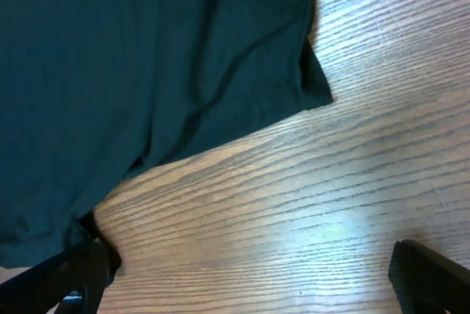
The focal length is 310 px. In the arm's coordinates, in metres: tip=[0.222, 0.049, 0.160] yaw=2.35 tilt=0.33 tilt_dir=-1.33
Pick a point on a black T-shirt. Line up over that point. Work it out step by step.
Black T-shirt: pixel (121, 70)
Where the gripper would land: (309, 134)
Offset right in the picture ≈ -0.183 m
Offset up in the picture ≈ 0.050 m
Picture right, in the arm's axes = (cos(yaw), sin(yaw)) = (cos(2.35), sin(2.35)) = (-0.703, 0.711)
Picture up, in the arm's axes = (-sin(yaw), cos(yaw)) = (-0.711, -0.703)
Move = offset right × picture right + offset up × picture up = -0.183 × (-0.703, 0.711) + 0.050 × (-0.711, -0.703) = (0.093, -0.165) m
Goal = tip + move = (0.222, 0.049) + (0.093, -0.165) = (0.315, -0.116) m
Distance to move = √(0.093² + (-0.165)²) = 0.189 m
Lined up to begin with (within 0.02 m)? 0.189 ≥ 0.02, so no
